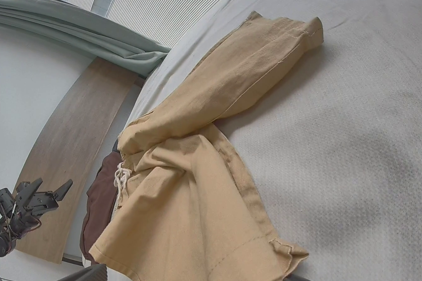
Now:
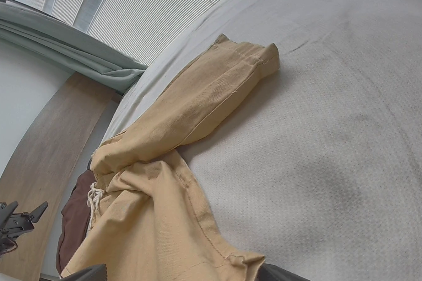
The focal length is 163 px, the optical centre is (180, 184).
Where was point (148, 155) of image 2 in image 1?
[183, 130]
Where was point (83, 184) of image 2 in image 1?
[109, 166]
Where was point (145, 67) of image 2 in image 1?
[168, 50]
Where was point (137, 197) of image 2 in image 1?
[170, 173]
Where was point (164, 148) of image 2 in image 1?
[201, 121]
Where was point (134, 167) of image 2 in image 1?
[167, 143]
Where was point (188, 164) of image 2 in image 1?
[229, 138]
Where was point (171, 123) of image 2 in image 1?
[210, 94]
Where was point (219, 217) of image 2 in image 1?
[266, 190]
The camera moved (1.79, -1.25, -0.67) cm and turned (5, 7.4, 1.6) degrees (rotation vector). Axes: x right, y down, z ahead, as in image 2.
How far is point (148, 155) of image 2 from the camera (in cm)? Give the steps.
Match in image 1: (183, 130)
Lens distortion: small
Corrected for the turn = (183, 130) rotated by (-5, -7.4, -1.6) degrees = (161, 145)
Shift in x = 161 - 148 = 13 px
Pixels from centre = 161 - 180 = -19 px
Depth = (focal length · move right - pixels from centre · move ahead) / shift = (163 · 1.79 - (-19) · (-0.67)) / 13 = (291.77 - 12.73) / 13 = 279.04 / 13 = 21.5 cm
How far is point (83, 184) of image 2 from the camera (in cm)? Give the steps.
Match in image 1: (109, 166)
Lens distortion: too large to triangulate
Estimated depth ≈ 52.1 cm
